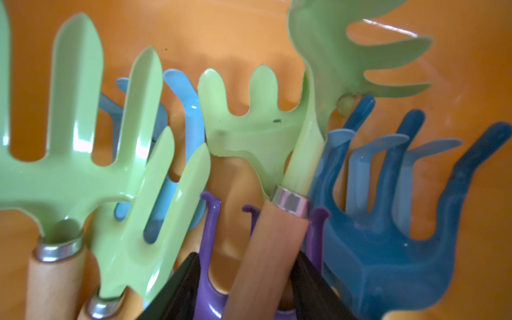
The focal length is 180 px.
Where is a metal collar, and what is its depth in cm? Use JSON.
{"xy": [291, 200], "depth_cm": 7.3}
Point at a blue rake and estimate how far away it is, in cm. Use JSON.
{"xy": [387, 263], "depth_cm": 9.7}
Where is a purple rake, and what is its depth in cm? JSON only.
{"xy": [205, 267], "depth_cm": 10.4}
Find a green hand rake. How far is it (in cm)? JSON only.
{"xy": [346, 55], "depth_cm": 9.0}
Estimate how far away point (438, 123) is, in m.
0.105
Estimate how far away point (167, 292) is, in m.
0.067
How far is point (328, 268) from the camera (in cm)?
10.1
